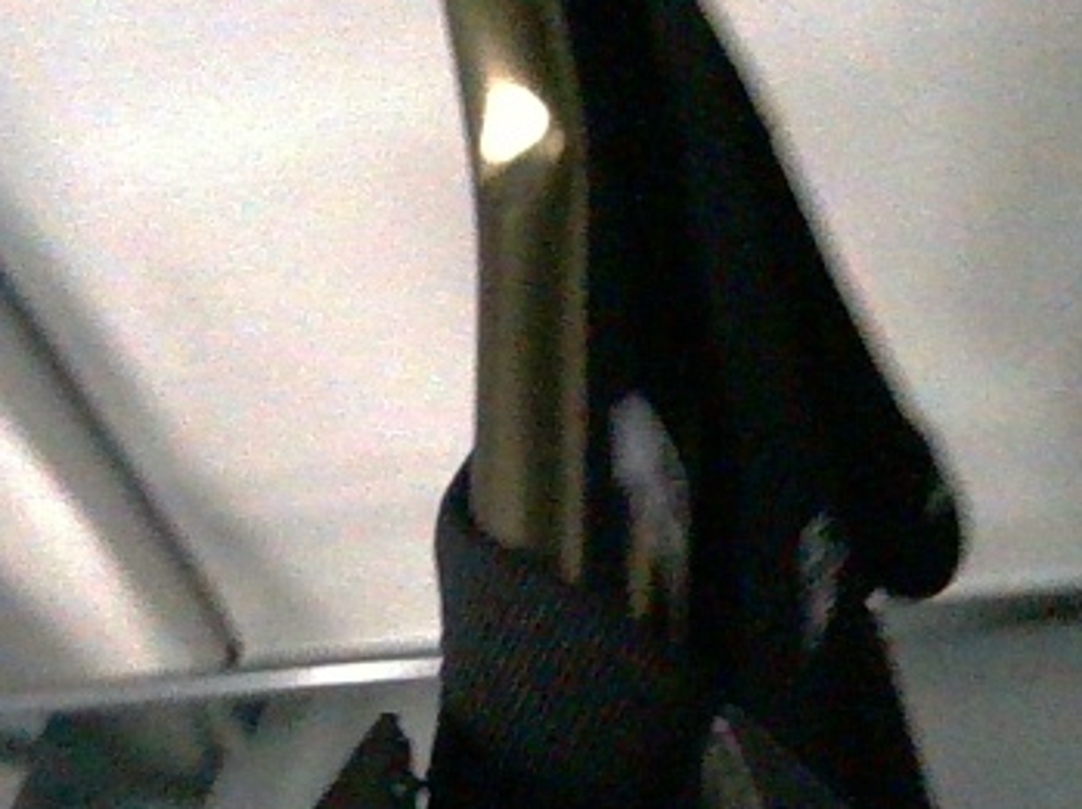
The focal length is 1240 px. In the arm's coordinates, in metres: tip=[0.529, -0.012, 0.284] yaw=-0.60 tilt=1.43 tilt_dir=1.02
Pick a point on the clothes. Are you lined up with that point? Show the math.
Clothes: at (550, 698)
Where the gripper would land if lowered vertically: (525, 741)
Error right in the picture ≈ 0.004 m
Error up in the picture ≈ -0.004 m
Picture right, in the arm's axes = (cos(yaw), sin(yaw)) = (cos(-0.60), sin(-0.60)) = (0.825, -0.565)
Picture up, in the arm's axes = (-sin(yaw), cos(yaw)) = (0.565, 0.825)
Move = error right × picture right + error up × picture up = 0.004 × (0.825, -0.565) + (-0.004) × (0.565, 0.825) = (0.001, -0.006) m
Target = tip + move = (0.529, -0.012) + (0.001, -0.006) = (0.530, -0.018) m
Length of the move = √(0.001² + (-0.006)²) = 0.006 m
Lined up (within 0.02 m)? 0.006 < 0.02, so yes
